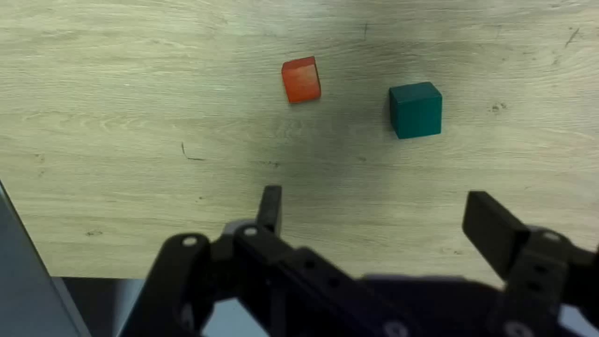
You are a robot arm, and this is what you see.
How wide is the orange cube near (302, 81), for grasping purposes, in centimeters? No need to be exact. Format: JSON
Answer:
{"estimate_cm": 4}
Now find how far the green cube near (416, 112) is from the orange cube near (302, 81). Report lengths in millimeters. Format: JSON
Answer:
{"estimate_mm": 136}
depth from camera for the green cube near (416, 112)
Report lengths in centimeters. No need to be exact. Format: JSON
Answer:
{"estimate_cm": 39}
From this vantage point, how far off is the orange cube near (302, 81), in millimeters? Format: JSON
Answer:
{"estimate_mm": 403}
